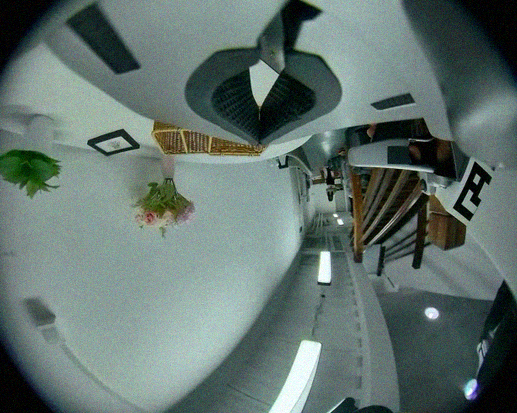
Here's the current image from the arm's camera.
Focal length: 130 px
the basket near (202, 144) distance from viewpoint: 14.2 inches
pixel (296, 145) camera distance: 23.5 inches
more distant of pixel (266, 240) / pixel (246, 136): Pixel (266, 240)
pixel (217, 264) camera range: 30.6 inches
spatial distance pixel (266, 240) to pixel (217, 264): 30.1 inches
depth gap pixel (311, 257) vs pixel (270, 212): 62.1 inches
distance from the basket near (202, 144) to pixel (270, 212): 52.3 inches
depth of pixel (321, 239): 158.4 inches
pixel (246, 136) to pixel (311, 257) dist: 146.7 inches
